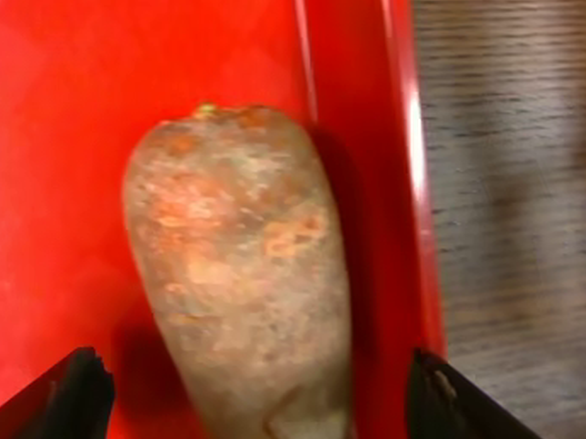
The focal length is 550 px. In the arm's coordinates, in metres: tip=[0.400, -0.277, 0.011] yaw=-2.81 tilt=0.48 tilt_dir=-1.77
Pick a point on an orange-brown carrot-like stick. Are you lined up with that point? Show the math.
Orange-brown carrot-like stick: at (242, 283)
Where the gripper would land: (252, 377)
Gap right in the picture ≈ -0.006 m
Gap up in the picture ≈ 0.021 m
Picture right, in the arm's axes = (cos(yaw), sin(yaw)) = (cos(-2.81), sin(-2.81)) = (-0.946, -0.326)
Picture up, in the arm's axes = (-sin(yaw), cos(yaw)) = (0.326, -0.946)
Move = gap right × picture right + gap up × picture up = -0.006 × (-0.946, -0.326) + 0.021 × (0.326, -0.946) = (0.013, -0.018) m
Target = tip + move = (0.400, -0.277) + (0.013, -0.018) = (0.413, -0.295) m
Distance to move = √(0.013² + (-0.018)²) = 0.022 m
Lined up (within 0.02 m)? 0.022 ≥ 0.02, so no
